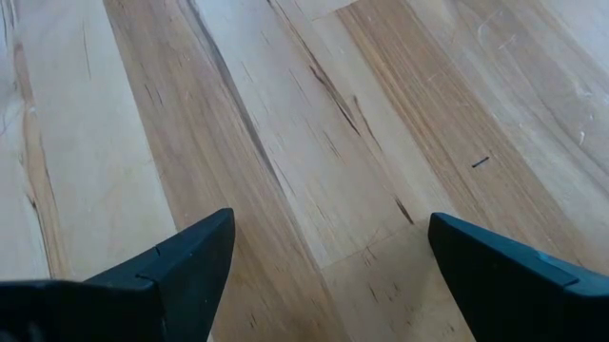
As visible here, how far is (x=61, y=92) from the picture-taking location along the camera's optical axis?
148 mm

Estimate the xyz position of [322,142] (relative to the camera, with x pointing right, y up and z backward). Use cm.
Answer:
(0.5, 1.3, -12.8)

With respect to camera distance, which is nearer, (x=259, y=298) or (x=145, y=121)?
(x=259, y=298)

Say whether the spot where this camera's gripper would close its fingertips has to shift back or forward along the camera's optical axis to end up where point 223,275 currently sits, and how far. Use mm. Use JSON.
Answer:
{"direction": "back", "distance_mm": 17}

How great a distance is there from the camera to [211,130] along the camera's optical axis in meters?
0.14

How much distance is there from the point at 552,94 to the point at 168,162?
0.16 meters

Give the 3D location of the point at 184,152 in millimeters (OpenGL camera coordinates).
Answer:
(-54, 9, -133)

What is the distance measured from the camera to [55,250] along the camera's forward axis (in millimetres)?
126

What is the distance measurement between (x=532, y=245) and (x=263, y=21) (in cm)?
14.8

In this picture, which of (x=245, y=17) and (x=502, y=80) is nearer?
(x=502, y=80)

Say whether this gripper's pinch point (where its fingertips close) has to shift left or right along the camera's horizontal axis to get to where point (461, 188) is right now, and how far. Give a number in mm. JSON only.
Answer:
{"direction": "right", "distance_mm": 48}

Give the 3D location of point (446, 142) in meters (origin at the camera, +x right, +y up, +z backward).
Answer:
(0.055, 0.012, -0.123)

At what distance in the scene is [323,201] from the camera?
0.12 meters

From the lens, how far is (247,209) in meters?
0.12

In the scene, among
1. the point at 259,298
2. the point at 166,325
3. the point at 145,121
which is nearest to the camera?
the point at 166,325

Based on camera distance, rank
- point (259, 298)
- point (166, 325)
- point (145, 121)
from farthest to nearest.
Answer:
point (145, 121) > point (259, 298) > point (166, 325)

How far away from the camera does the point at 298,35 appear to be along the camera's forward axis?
0.14m

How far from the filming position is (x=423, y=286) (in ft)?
0.36

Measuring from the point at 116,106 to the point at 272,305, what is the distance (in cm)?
11.4

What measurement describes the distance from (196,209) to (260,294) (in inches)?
1.68

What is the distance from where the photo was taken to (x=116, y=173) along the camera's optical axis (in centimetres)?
13.3

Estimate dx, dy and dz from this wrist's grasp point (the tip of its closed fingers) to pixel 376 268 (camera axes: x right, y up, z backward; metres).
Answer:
(0.014, -0.017, -0.003)

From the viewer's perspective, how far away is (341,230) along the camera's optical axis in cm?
11.8

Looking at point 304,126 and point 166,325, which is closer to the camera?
point 166,325

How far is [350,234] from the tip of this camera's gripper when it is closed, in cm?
1.0

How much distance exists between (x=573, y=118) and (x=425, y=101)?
0.06 m

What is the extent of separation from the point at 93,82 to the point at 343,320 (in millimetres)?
156
